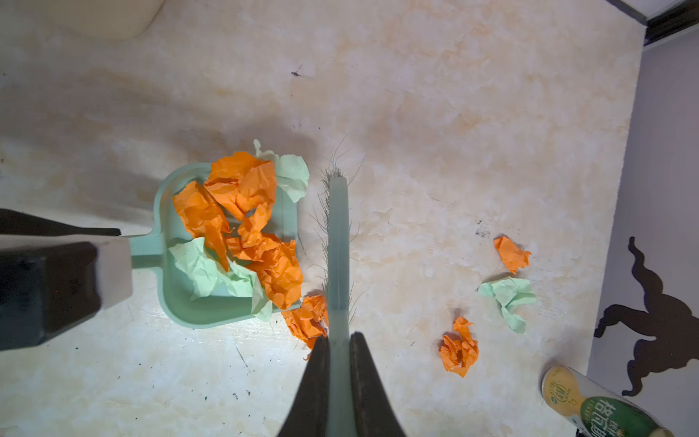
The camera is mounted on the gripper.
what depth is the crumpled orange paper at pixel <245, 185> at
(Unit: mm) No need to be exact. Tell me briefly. Its depth is about 217 mm.
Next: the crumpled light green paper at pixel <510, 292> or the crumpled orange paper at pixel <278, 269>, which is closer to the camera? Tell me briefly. The crumpled orange paper, by the look of it.
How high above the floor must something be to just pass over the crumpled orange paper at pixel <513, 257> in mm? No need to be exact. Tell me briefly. Its top is 18 mm up.
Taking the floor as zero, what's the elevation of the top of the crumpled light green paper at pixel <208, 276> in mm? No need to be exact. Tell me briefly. Its top is 56 mm up.
